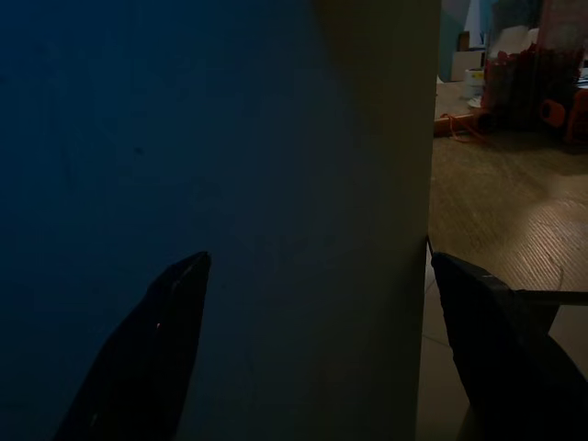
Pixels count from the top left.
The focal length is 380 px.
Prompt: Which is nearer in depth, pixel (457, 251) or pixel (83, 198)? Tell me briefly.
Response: Of pixel (457, 251) and pixel (83, 198), the lower depth value goes to pixel (83, 198).

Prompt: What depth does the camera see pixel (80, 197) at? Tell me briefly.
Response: The camera is separated from pixel (80, 197) by 13.0 centimeters.

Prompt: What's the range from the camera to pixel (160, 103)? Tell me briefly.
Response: Along the camera's viewing axis, pixel (160, 103) is 14.6 centimeters out.

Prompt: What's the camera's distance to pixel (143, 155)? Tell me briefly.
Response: The camera sees pixel (143, 155) at a depth of 14.4 centimeters.

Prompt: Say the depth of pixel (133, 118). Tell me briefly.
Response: Pixel (133, 118) sits 13.9 centimeters from the camera.

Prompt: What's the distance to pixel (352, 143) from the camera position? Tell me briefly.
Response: The distance between the lens and pixel (352, 143) is 24.6 centimeters.

